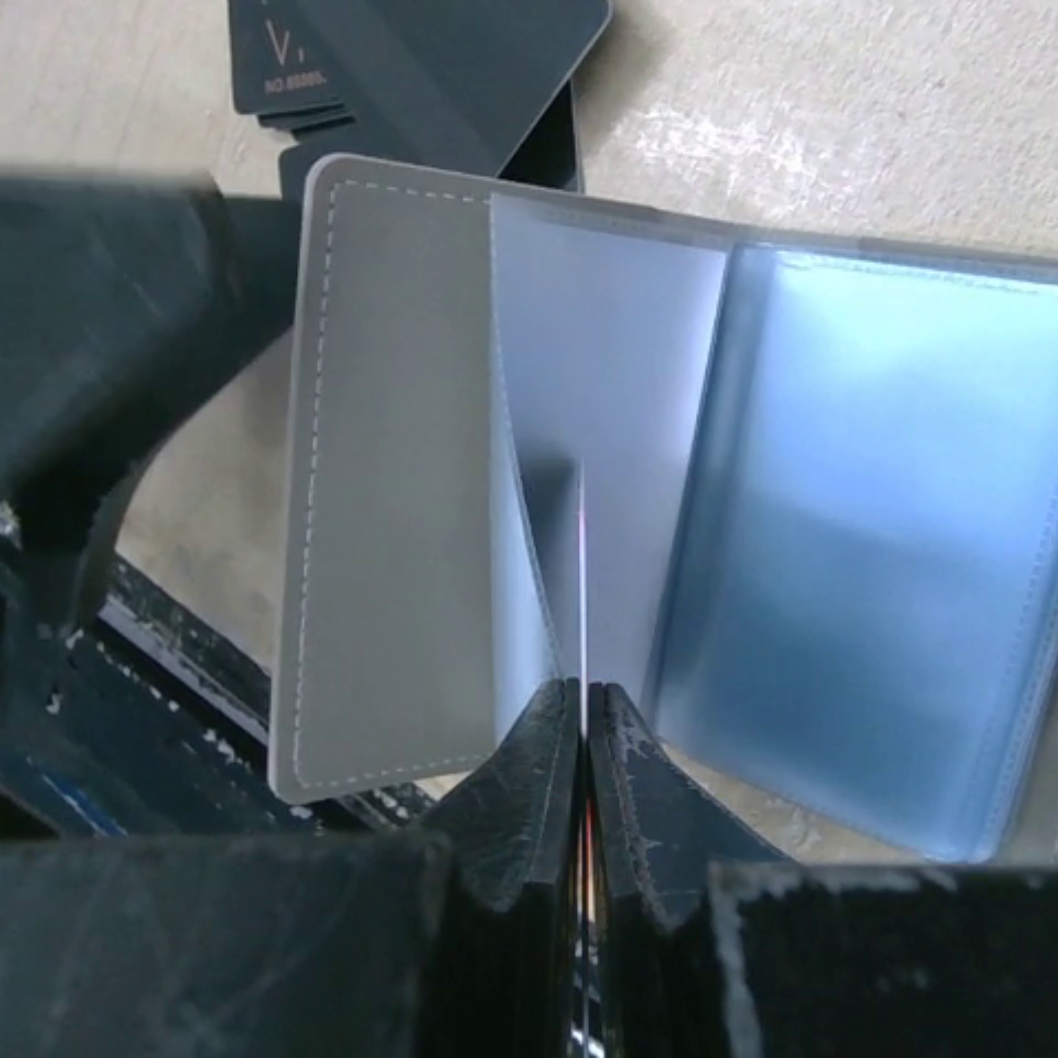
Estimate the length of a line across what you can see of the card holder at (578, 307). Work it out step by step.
Actual span ≈ 9.6 cm
Edge pixels: (761, 786), (811, 237)
Span in pixels = √((811 - 761)² + (786 - 237)²) = 551 px
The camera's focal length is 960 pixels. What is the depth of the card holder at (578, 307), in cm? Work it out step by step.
Depth = focal length × actual span / span in pixels = 960 × 9.6 / 551 = 16.7 cm
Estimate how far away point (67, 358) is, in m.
0.104
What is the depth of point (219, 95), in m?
0.242
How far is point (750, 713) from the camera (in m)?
0.170
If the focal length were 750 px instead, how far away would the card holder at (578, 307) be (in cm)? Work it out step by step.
Depth = focal length × actual span / span in pixels = 750 × 9.6 / 551 = 13.1 cm
